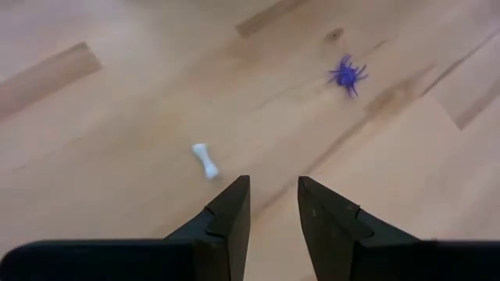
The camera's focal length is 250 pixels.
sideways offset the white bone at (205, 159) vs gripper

left by 43 millimeters

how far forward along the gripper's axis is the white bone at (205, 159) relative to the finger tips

~63 millimeters

